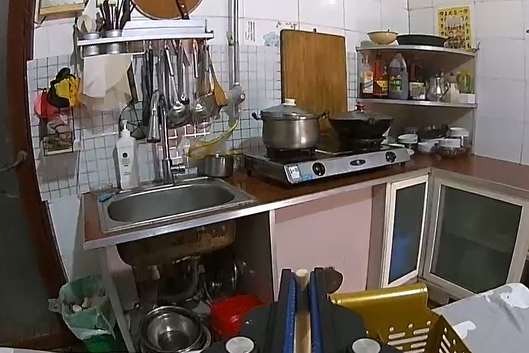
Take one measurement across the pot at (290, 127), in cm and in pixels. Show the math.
Actual size: about 22.6 cm
Edges: (263, 124), (319, 124)
Apparent size = 319 - 263 = 56 px
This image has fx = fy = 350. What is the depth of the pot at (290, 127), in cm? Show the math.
Depth = focal length * actual size / apparent size = 350 * 22.6 / 56 = 141.3 cm
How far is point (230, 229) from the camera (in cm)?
117.4
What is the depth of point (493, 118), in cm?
179.9
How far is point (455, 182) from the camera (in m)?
1.516
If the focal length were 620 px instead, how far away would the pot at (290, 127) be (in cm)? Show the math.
Depth = focal length * actual size / apparent size = 620 * 22.6 / 56 = 250.2 cm
